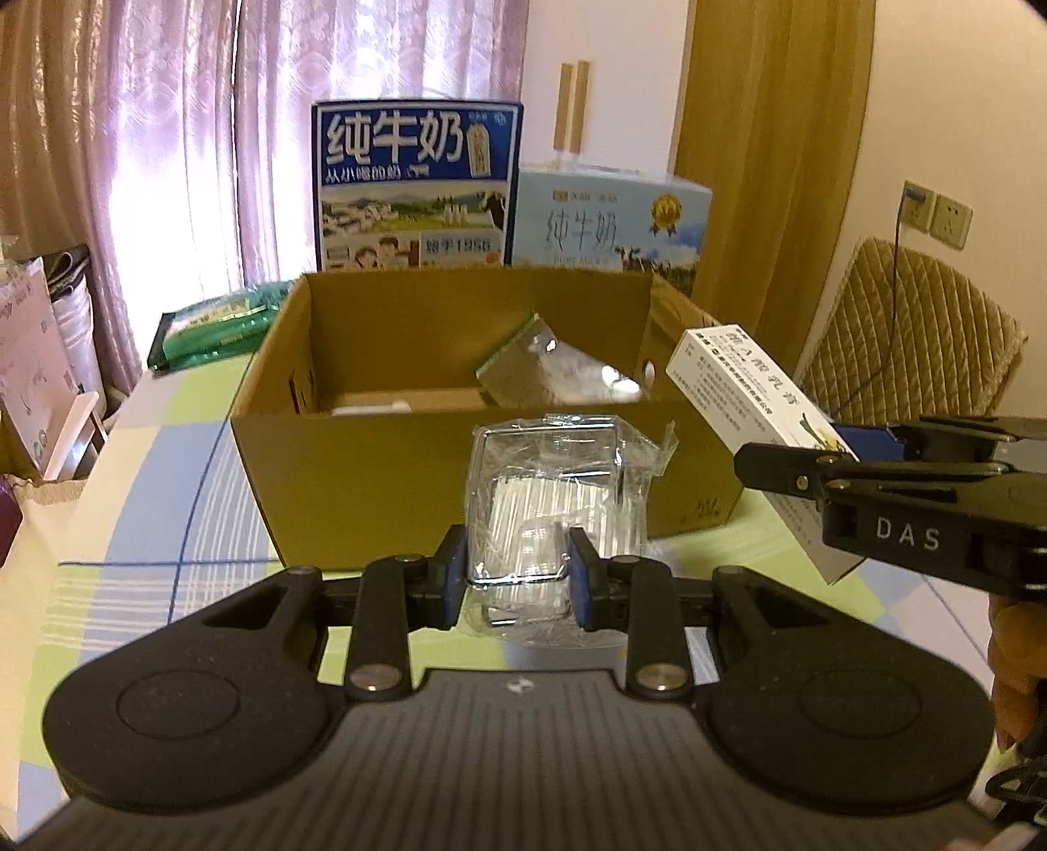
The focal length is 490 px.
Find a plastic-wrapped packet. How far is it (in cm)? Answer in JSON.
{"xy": [547, 476], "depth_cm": 16.5}
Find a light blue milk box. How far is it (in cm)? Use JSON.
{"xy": [583, 217], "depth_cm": 54.7}
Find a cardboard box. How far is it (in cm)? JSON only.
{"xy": [347, 491], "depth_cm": 25.6}
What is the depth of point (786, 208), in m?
0.786
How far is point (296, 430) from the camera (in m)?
0.227
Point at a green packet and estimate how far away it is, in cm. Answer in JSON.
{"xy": [223, 326], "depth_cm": 47.7}
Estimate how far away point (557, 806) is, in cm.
3.8
